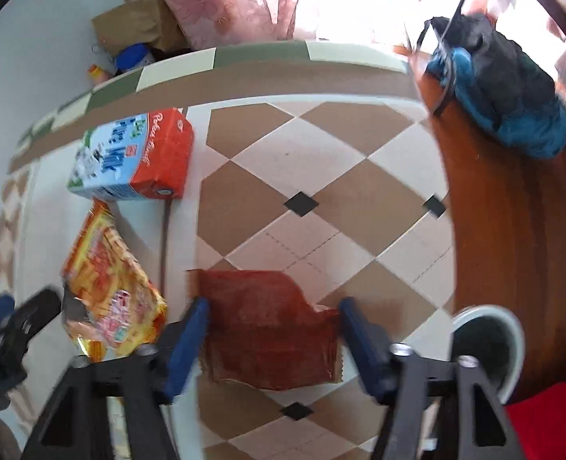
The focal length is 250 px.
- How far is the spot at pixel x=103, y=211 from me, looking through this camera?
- Approximately 126 millimeters
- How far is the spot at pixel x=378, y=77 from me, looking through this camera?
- Approximately 149 millimeters
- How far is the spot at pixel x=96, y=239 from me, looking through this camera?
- Approximately 123 millimeters
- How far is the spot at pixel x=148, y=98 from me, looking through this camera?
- Approximately 165 millimeters
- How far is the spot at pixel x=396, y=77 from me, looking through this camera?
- Approximately 149 millimeters
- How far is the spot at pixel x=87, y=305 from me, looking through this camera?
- Approximately 116 millimeters
